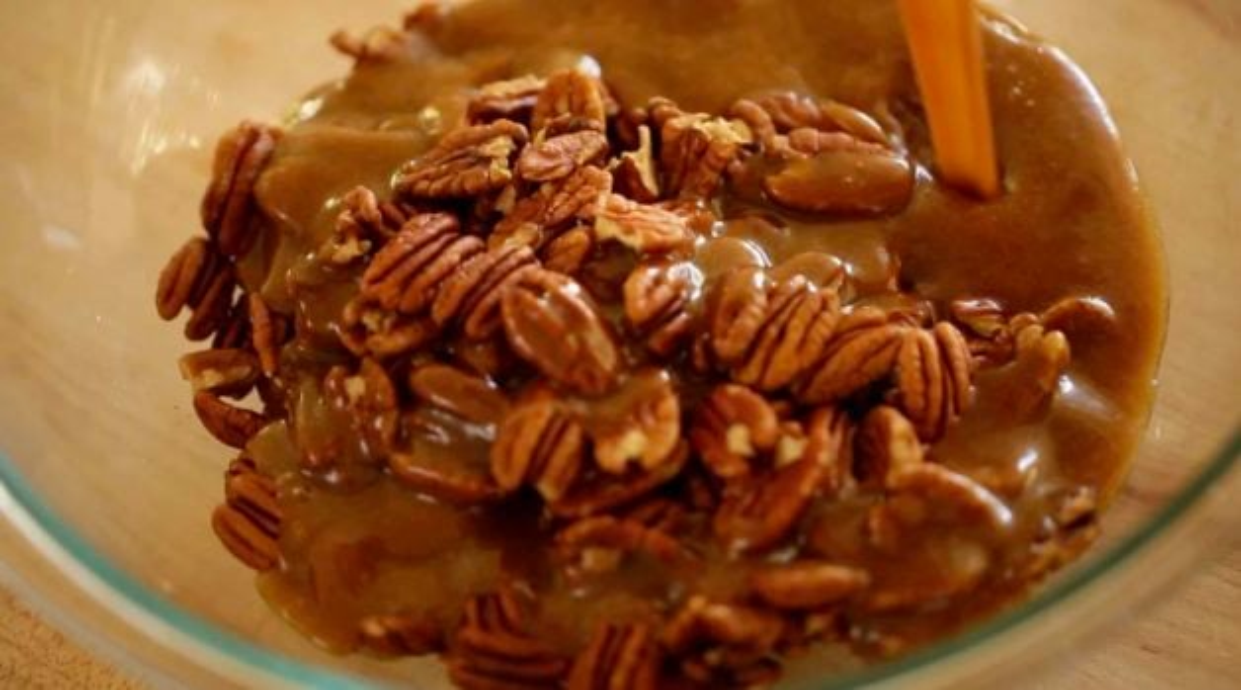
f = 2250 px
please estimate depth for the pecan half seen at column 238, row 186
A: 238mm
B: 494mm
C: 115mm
B
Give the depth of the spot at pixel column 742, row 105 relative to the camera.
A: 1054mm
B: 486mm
B
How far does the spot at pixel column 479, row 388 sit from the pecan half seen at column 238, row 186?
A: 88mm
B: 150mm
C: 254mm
A
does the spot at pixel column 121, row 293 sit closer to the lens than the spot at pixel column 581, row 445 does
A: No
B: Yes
A
